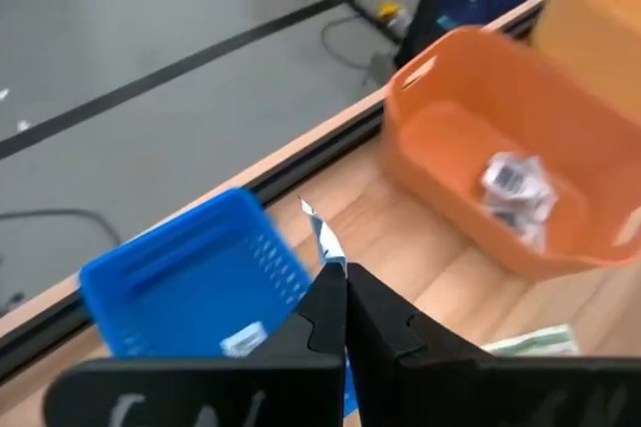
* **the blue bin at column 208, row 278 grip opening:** 11.2 centimeters
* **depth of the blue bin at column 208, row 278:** 27.8 centimeters
